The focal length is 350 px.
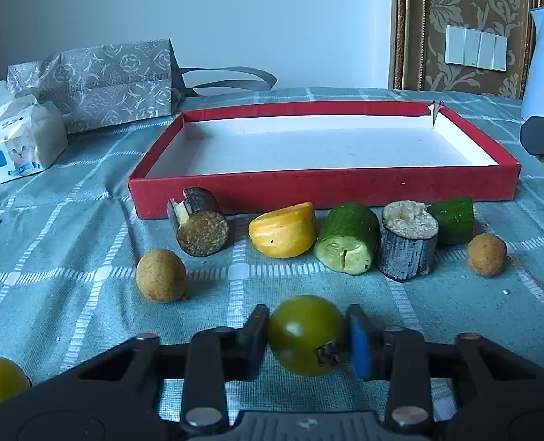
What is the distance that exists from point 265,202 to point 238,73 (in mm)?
406

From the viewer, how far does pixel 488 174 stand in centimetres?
23.6

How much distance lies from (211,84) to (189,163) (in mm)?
312

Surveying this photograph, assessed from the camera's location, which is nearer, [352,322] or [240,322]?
[352,322]

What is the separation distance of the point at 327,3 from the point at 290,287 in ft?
2.323

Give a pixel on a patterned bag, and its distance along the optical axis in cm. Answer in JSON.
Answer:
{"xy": [110, 84], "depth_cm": 46.1}

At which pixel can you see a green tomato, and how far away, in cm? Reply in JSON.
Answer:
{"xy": [307, 334], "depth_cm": 12.3}

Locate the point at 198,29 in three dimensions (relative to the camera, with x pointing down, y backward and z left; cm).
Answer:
(-42.3, -68.8, 17.2)

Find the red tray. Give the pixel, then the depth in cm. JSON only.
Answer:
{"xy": [326, 189], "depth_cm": 24.3}

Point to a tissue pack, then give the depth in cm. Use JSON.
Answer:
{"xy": [14, 147], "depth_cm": 34.4}

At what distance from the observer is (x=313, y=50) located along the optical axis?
0.724 meters

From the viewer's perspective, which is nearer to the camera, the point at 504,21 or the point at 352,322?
the point at 352,322

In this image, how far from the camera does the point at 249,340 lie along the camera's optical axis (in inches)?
4.03

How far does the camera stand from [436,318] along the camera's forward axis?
0.540ft

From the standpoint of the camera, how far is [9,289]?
0.200 metres

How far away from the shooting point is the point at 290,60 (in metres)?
0.735

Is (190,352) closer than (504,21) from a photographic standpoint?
Yes

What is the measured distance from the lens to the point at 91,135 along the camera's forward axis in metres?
0.466

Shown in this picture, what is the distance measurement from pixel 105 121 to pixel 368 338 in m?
0.488

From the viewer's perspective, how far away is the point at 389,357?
9.1cm

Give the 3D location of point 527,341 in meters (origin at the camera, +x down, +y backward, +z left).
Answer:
(0.063, -0.138, -0.130)
